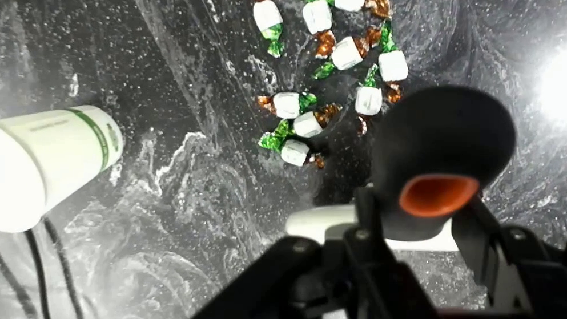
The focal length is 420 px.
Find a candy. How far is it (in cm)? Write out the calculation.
Position in the image: (286, 104)
Edges: (260, 106), (312, 104)
Size in the image = sqrt((312 - 260)^2 + (106 - 104)^2) = 52 px
Real size: about 4.5 cm
Depth = focal length * real size / size in the image = 420 * 4.5 / 52 = 36.3 cm
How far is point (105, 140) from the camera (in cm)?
39.0
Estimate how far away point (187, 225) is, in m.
0.437
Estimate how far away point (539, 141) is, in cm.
33.1
